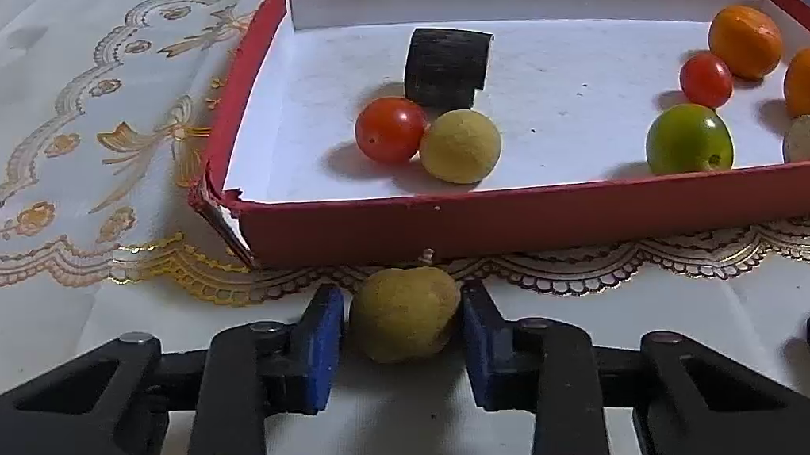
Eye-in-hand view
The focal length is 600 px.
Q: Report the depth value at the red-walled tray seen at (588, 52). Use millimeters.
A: 303
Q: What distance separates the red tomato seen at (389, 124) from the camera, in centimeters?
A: 22
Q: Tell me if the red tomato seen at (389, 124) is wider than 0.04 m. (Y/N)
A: N
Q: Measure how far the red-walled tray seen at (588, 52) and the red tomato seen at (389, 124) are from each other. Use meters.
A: 0.14
